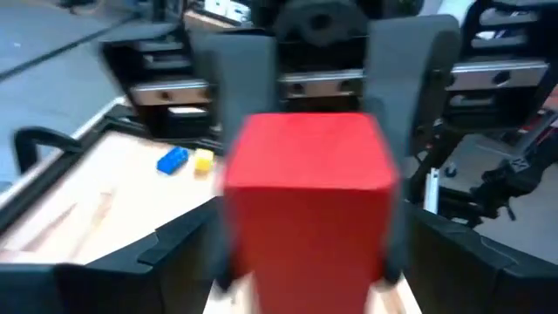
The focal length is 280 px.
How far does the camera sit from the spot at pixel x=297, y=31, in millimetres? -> about 118 millimetres
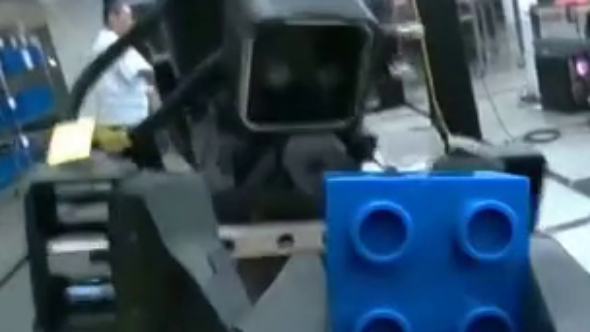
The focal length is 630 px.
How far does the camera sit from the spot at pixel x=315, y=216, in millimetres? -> about 227 millimetres
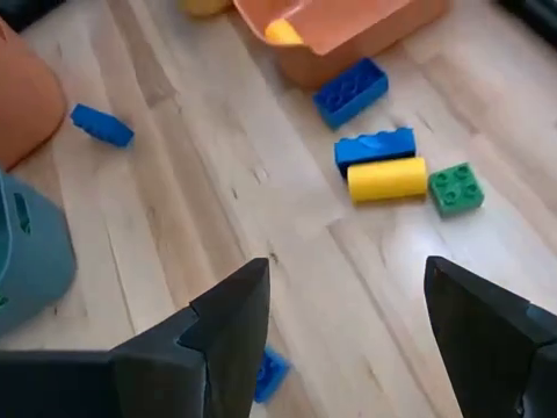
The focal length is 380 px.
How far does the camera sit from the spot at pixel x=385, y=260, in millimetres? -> about 293 millimetres
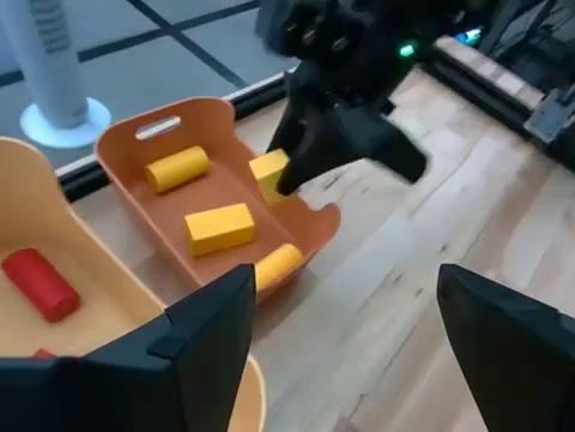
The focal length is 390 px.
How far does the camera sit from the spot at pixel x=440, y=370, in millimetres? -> about 362 millimetres
